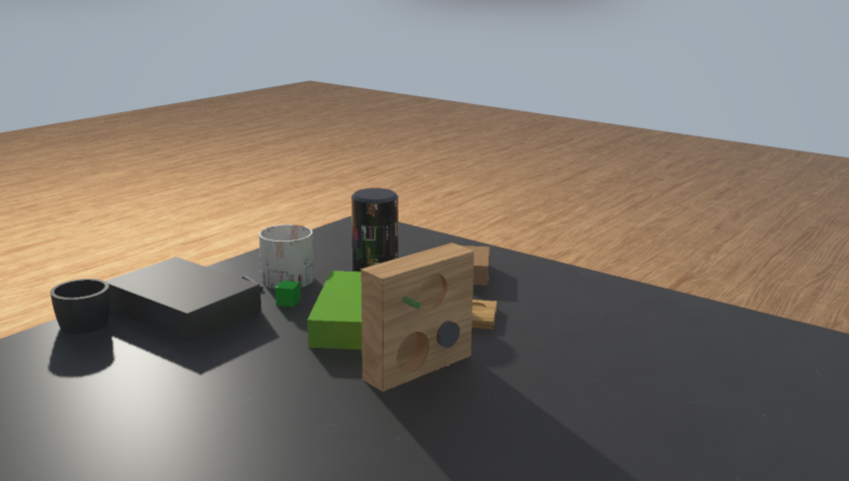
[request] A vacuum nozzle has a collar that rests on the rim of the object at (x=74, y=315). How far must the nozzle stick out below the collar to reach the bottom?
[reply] ~4.5 cm.
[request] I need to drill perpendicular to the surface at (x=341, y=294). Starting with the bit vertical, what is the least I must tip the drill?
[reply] ~0°.
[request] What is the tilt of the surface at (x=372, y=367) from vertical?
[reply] ~0°.
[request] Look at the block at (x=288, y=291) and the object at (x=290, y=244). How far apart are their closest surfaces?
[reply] ~3.0 cm.
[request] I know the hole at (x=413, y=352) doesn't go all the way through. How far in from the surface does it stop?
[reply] ~2.1 cm.
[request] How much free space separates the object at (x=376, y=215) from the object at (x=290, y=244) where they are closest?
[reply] ~5.6 cm.
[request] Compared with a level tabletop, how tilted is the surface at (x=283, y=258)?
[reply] ~90°.
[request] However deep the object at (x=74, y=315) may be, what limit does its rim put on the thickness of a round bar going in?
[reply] ~5.9 cm.
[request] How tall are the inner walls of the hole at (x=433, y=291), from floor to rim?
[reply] ~0.7 cm.
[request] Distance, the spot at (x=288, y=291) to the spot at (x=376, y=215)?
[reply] ~16.1 cm.
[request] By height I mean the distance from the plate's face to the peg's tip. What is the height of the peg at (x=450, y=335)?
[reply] ~0.7 cm.
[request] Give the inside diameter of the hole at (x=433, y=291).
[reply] ~4.1 cm.
